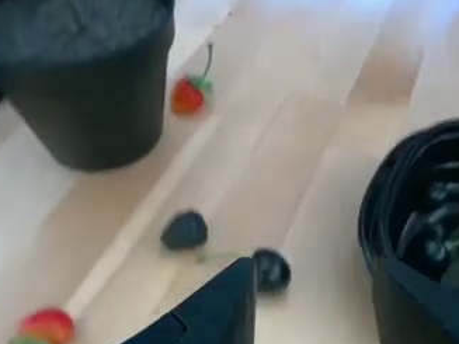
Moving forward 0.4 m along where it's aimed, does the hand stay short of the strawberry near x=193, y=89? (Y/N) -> N
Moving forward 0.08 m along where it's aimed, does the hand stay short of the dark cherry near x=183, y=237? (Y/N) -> Y
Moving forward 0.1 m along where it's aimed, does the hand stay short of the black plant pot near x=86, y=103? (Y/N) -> Y
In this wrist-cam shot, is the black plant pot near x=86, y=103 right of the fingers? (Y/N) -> N
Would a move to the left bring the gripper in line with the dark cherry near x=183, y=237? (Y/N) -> Y
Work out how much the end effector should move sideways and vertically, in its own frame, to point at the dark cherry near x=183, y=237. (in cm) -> To line the gripper up with the dark cherry near x=183, y=237 in its own frame, it should move 6.4 cm to the left and 5.3 cm down.
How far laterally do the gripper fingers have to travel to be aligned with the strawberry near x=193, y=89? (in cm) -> Probably 7.3 cm to the left.
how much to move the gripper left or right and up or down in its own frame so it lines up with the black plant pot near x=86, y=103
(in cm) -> The gripper should go 11.3 cm to the left and 2.2 cm up.
